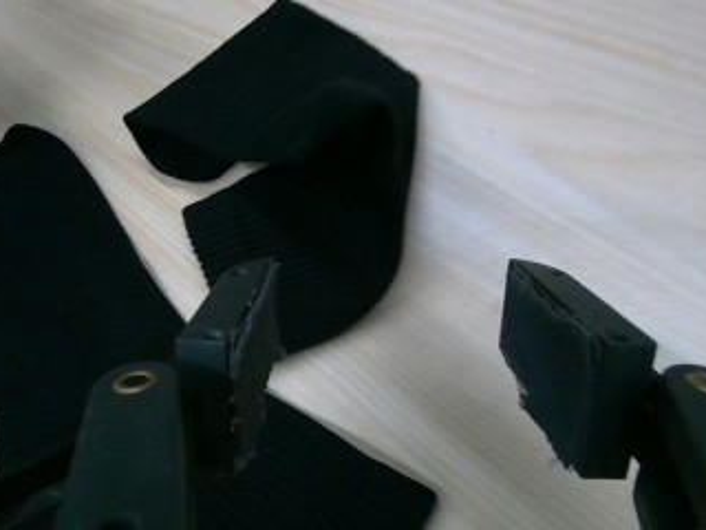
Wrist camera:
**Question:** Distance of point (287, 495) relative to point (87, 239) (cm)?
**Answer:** 13.4 cm or so.

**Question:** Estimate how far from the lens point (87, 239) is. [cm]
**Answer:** About 19.9 cm from the camera.

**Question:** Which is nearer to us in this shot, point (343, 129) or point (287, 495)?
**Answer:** Going with point (287, 495).

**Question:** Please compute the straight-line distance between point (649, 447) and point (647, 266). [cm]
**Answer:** The distance is about 9.9 cm.

